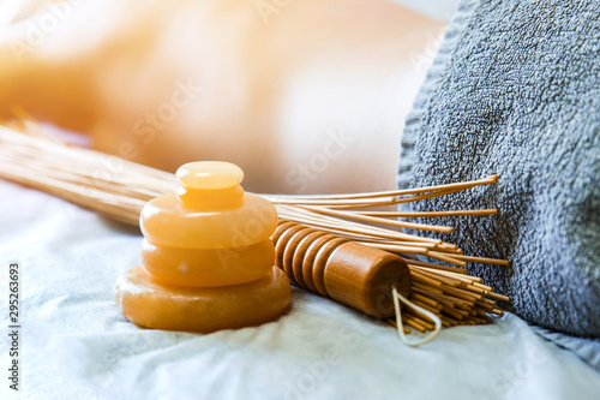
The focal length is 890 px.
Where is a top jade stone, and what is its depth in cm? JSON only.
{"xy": [209, 174], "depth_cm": 42.7}
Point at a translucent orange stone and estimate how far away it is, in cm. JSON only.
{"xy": [201, 303], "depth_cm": 42.0}
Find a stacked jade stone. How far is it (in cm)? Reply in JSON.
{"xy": [205, 256], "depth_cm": 42.1}
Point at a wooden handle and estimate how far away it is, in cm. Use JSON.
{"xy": [341, 268], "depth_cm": 43.3}
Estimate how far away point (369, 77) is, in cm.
57.8
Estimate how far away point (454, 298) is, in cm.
43.2
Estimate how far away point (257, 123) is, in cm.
63.9
